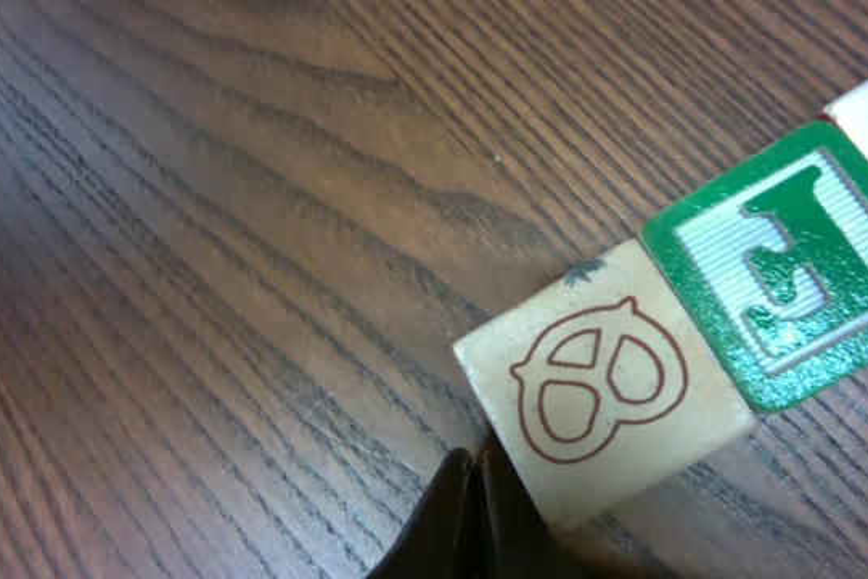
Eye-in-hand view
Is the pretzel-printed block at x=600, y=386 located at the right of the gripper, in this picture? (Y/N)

Y

